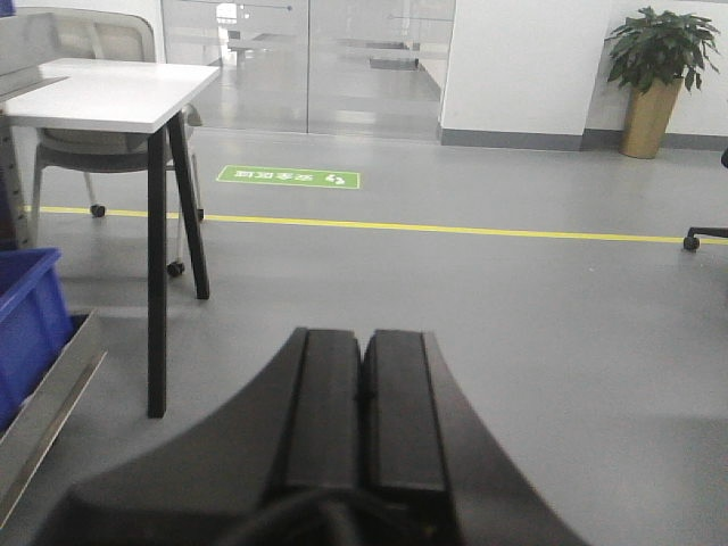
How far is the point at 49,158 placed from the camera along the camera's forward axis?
5.912ft

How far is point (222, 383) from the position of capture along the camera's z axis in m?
1.50

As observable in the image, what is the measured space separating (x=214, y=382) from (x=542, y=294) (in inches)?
47.93

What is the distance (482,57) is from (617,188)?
116.9 centimetres

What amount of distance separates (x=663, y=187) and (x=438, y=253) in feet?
5.88

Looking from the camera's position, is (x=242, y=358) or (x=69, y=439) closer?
(x=69, y=439)

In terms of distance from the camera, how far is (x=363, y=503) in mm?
75

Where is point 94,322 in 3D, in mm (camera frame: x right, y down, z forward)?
(-520, 152, 1148)

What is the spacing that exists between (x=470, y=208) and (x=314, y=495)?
2.83 meters

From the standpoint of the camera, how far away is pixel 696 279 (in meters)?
2.24

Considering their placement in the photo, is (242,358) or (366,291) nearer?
(242,358)

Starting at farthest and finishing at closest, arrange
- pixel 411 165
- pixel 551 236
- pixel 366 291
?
1. pixel 411 165
2. pixel 551 236
3. pixel 366 291

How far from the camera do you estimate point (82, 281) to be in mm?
1943

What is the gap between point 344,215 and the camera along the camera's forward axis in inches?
104.34

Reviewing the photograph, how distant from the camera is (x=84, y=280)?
1.95 meters

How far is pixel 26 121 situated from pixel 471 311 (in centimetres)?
141.5

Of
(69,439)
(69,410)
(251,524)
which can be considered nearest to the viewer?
(251,524)

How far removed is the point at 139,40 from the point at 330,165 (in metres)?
1.79

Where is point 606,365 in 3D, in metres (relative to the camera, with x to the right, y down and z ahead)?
(0.759, 0.352, 1.685)

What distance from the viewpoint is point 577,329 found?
1862 millimetres

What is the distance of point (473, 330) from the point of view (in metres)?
1.82

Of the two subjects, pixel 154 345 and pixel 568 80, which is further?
pixel 568 80

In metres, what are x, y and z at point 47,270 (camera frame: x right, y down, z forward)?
(-0.538, 0.040, 1.004)
